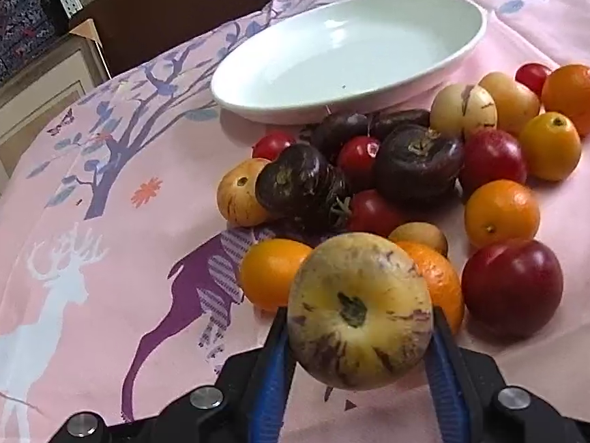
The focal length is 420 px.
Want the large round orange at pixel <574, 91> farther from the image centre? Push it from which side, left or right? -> Left.
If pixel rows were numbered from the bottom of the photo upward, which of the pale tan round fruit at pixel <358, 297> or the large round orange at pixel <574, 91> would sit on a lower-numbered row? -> The pale tan round fruit.
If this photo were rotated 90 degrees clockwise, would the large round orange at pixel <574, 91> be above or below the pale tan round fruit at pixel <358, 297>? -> Below.
